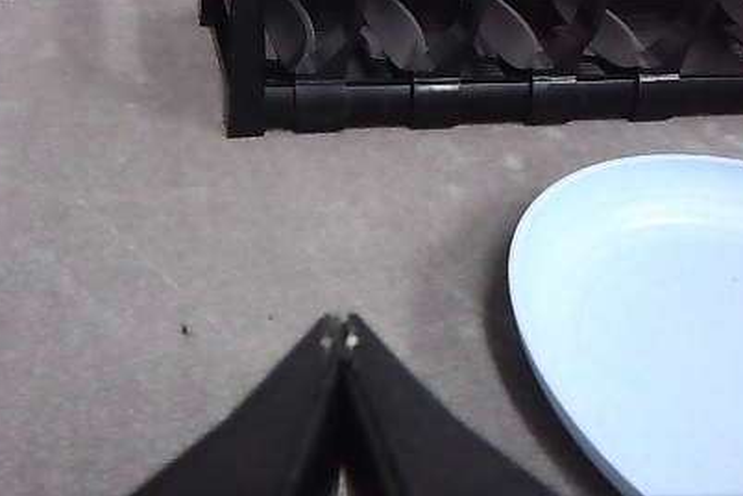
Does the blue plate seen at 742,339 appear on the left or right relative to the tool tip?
Pretty sure it's right.

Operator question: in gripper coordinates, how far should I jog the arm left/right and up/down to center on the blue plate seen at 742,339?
Move the gripper 139 mm right and 84 mm down.

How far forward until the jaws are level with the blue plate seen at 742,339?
139 mm from the fingertips.

